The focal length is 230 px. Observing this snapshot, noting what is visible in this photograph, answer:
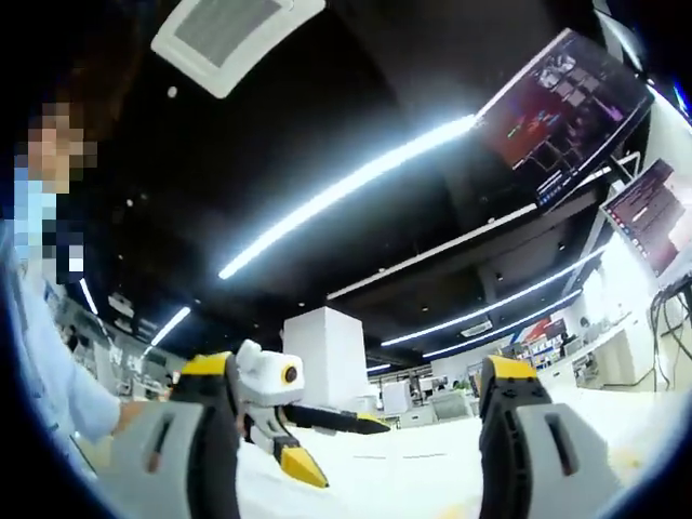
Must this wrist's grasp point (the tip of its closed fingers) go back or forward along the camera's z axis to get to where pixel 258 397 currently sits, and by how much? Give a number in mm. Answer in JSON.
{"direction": "forward", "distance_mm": 69}

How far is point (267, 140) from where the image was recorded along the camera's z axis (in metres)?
1.867

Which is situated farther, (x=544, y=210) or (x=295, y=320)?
(x=295, y=320)

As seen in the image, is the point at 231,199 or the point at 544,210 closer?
the point at 544,210

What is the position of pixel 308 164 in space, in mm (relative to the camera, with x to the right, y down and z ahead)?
(-523, -993, 2147)

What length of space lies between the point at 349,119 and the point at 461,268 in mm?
2776

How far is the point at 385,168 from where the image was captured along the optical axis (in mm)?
1820

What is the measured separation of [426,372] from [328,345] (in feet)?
8.791

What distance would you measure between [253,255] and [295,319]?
5.417 ft

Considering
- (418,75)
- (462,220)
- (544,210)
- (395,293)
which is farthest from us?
(395,293)

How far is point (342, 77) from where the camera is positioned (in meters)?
1.472

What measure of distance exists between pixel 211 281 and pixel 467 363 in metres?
5.630

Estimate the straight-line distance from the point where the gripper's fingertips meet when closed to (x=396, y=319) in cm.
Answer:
466.2

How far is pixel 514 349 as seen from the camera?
4.230 metres

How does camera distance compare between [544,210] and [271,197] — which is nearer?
[544,210]

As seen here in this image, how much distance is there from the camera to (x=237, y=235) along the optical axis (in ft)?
8.841

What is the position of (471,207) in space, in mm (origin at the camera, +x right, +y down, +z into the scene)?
(1479, -719, 2682)

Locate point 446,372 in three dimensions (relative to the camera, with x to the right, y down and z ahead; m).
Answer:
(2.017, 2.594, 4.595)

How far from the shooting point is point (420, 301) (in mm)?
4168

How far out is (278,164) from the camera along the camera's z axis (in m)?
2.092

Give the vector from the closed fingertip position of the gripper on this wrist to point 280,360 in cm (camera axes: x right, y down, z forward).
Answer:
(-10.1, 5.8, 10.3)

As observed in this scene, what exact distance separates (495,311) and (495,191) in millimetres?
3564

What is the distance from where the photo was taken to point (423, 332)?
15.908ft

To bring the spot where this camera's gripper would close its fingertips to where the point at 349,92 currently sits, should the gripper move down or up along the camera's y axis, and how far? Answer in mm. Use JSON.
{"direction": "up", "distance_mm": 1544}

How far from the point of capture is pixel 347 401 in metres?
2.879

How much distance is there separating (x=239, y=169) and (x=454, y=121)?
84.04 inches

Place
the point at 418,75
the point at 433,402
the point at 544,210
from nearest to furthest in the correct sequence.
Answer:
1. the point at 544,210
2. the point at 418,75
3. the point at 433,402
